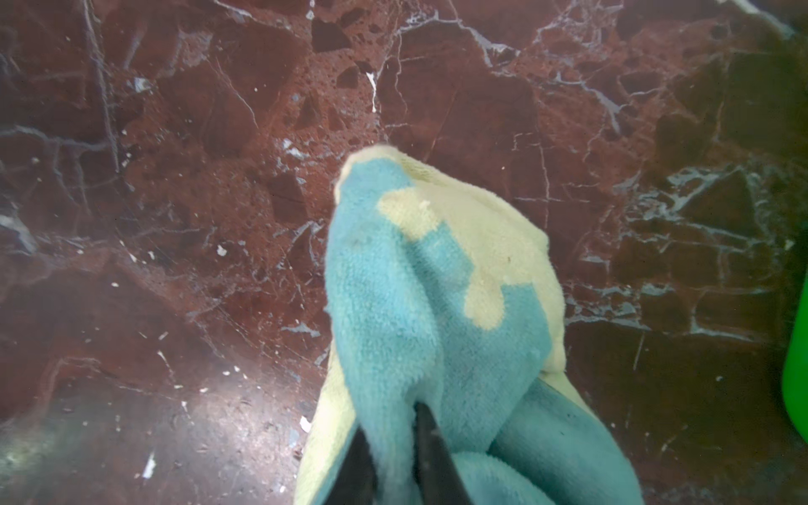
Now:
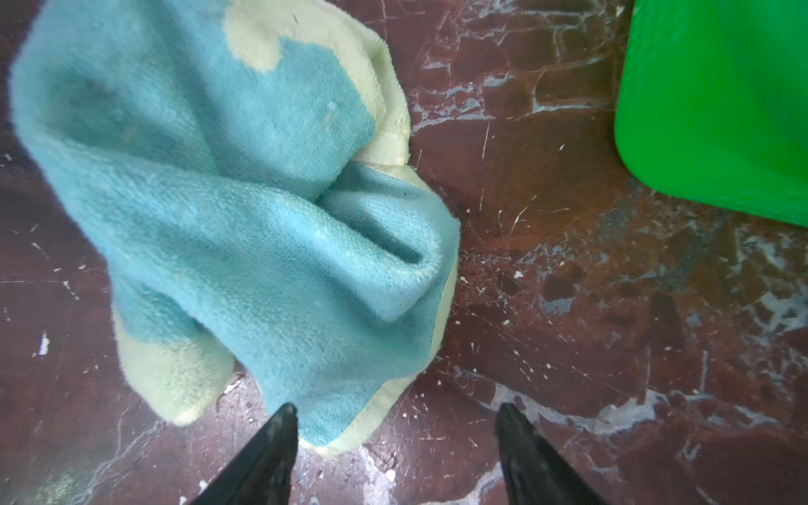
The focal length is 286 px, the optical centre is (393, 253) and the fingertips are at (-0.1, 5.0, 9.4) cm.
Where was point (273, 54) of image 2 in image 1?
[499, 312]
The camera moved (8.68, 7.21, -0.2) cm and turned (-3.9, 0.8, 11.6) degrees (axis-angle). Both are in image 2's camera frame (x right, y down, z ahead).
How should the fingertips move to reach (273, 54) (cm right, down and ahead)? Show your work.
Match in image 1: (499, 312)
Lens distortion: small
Corrected for the turn = (499, 312) rotated by (3.9, -0.8, -11.6) degrees = (501, 270)
Disparity in x = 501 - 273 = 228 px
Pixels from centre = 501 - 393 = 108 px
Depth = (focal length * move right - pixels from centre * move ahead) / disparity = (286 * 8.68 - 108 * (-0.2)) / 228 = (2482.48 - (-21.6)) / 228 = 2504.08 / 228 = 11.0 cm
Right of the camera: about -4.6 cm
Down from the camera: about -7.2 cm
Offset = (right, down, depth) - fingertips = (-4.6, -7.2, 11.0) - (-0.1, 5.0, 9.4) = (-4.5, -12.2, 1.6) cm
Would closing now pinch that exact spot? no
